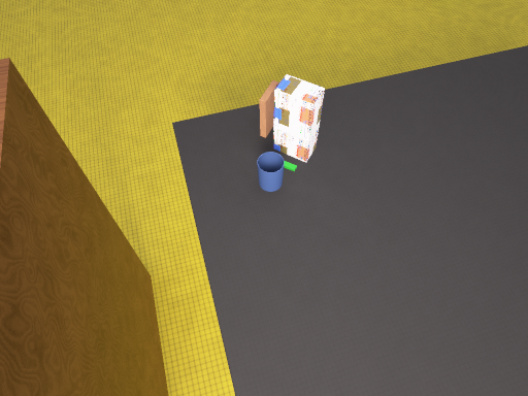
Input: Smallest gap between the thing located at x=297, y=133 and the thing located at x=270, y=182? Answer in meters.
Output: ~0.06m
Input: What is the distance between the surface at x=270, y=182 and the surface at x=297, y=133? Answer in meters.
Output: ~0.12m
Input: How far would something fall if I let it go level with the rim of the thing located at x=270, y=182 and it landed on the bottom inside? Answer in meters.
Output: ~0.07m
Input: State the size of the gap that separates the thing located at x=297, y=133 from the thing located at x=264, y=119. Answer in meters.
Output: ~0.03m
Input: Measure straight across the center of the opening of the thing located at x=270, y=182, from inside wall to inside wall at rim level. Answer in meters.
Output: ~0.05m
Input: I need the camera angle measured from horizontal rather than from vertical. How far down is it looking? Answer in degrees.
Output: ~57 deg
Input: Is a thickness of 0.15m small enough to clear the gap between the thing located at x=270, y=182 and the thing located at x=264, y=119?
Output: No
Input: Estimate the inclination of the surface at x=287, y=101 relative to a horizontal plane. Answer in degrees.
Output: ~90 deg
